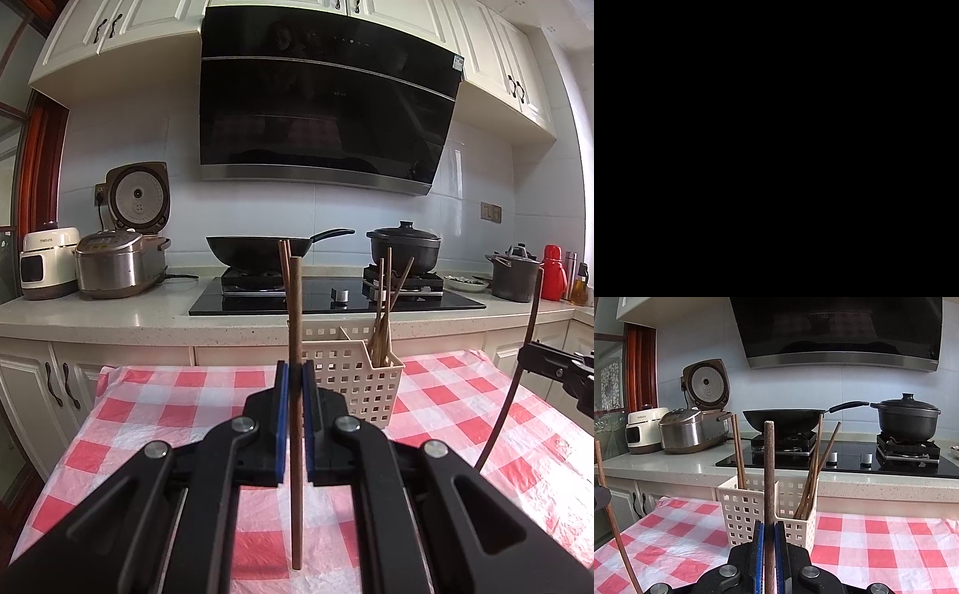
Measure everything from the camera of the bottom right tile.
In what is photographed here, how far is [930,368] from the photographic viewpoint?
781 mm

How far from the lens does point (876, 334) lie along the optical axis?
77.3 centimetres

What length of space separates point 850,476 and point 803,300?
71.6 centimetres

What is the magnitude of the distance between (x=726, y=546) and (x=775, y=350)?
840 mm

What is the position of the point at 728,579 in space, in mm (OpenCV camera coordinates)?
(-17, 47, 66)

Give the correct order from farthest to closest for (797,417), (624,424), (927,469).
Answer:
1. (624,424)
2. (797,417)
3. (927,469)

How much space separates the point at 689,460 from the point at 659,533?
1.221ft

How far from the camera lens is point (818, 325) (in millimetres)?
821

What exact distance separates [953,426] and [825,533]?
3.166ft

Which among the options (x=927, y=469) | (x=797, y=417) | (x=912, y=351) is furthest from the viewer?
(x=912, y=351)

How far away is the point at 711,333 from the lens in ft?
3.702

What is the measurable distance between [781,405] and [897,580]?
0.954 m

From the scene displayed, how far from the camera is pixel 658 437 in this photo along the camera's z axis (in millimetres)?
993

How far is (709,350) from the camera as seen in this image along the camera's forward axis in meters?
1.156

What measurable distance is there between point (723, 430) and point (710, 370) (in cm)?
32.2

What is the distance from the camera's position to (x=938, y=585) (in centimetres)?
23.3

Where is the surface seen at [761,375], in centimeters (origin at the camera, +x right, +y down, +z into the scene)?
(-7.7, -36.5, 110.7)

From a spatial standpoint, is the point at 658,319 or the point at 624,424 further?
the point at 624,424

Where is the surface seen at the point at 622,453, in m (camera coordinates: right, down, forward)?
(-1.078, 0.020, 1.282)

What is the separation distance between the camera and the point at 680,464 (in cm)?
72.0

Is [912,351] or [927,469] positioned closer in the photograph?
[927,469]

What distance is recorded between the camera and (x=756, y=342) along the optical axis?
36.59 inches

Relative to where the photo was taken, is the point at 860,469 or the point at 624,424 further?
the point at 624,424
